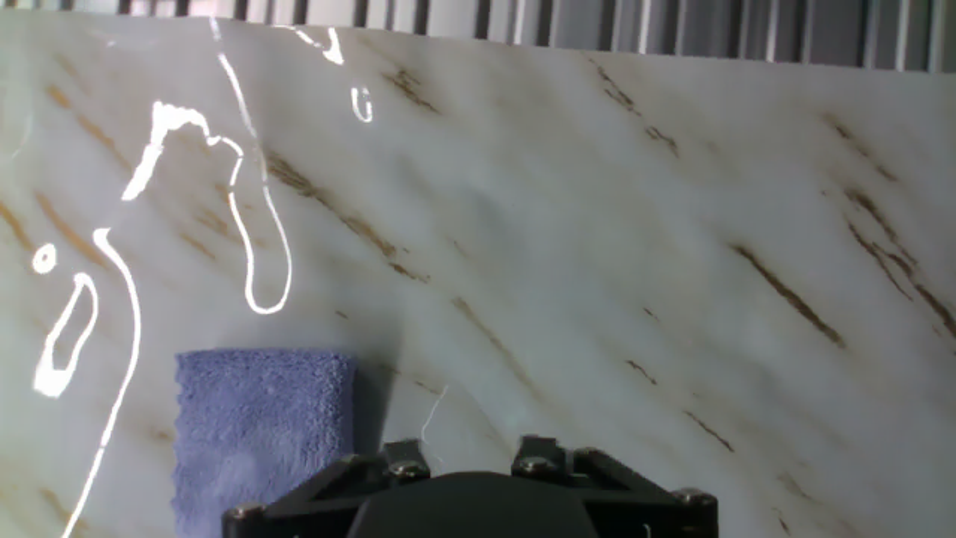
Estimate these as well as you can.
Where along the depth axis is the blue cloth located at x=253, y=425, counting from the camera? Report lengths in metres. 0.395
